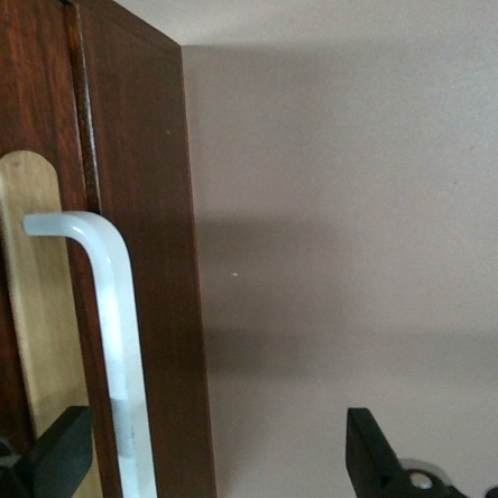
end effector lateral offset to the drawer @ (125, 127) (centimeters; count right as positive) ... -4.7
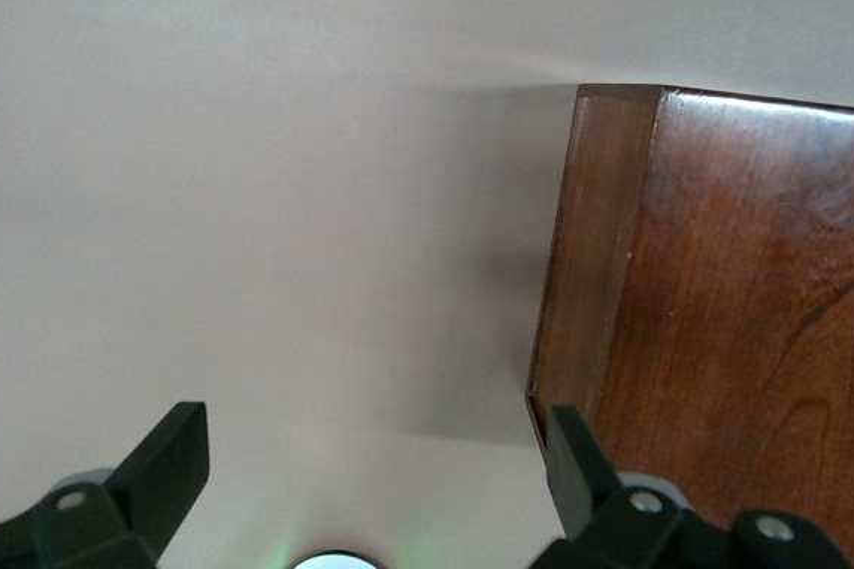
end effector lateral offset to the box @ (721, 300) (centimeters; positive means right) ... 22.2
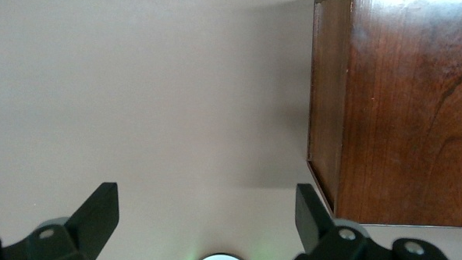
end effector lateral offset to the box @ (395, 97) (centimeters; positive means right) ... 23.8
